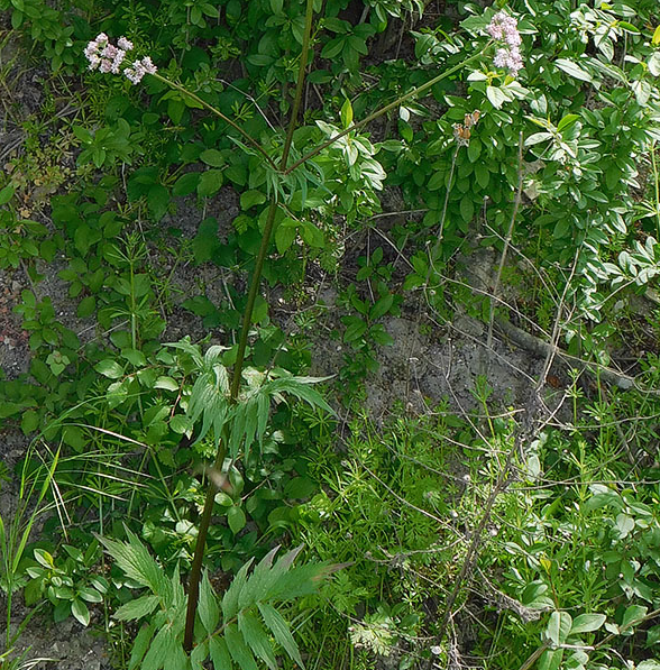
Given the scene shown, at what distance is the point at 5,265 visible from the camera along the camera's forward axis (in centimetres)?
310

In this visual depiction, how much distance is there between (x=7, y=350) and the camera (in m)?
3.09

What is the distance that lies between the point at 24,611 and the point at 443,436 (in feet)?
4.17

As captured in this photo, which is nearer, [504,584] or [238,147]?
[504,584]

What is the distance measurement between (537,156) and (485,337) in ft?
2.05

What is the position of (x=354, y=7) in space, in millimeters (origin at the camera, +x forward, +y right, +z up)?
(3359, 80, 1088)

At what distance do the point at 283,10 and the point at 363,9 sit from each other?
1.44 ft

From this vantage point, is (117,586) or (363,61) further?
(363,61)

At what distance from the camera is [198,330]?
3.16m

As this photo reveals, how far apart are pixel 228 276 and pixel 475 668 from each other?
1.40 metres

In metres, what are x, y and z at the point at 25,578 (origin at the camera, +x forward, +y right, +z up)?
(2.72, -0.82, -0.65)

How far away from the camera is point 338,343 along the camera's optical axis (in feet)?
10.5

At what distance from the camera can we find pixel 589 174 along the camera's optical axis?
2.92m

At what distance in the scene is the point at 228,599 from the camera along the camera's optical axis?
77.9 inches

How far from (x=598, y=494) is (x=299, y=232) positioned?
3.90 ft

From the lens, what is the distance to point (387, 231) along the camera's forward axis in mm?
3361

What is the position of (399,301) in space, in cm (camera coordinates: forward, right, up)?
(324, 22, 11)

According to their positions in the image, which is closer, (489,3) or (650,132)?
(650,132)

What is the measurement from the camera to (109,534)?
113 inches

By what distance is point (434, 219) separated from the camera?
3.11 meters

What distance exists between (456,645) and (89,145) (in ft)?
5.97
